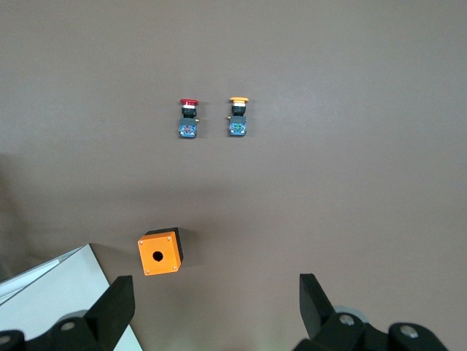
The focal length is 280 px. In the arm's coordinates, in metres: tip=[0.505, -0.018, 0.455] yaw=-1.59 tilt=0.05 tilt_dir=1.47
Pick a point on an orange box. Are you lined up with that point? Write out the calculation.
Orange box: pixel (161, 252)
Spot straight below the gripper: (238, 180)
Error right in the image ≈ -0.157 m
Error up in the image ≈ -0.140 m
Image right, in the arm's axes = (cos(yaw), sin(yaw)) = (cos(-1.59), sin(-1.59)) = (-0.019, -1.000)
Image up, in the arm's axes = (-sin(yaw), cos(yaw)) = (1.000, -0.019)
Move = error right * image right + error up * image up = -0.157 * (-0.019, -1.000) + (-0.140) * (1.000, -0.019) = (-0.137, 0.160) m
Target = tip + move = (0.505, -0.018) + (-0.137, 0.160) = (0.368, 0.142) m
Length of the move = sqrt((-0.137)^2 + 0.160^2) = 0.211 m
Lined up (within 0.02 m)? 0.211 >= 0.02, so no
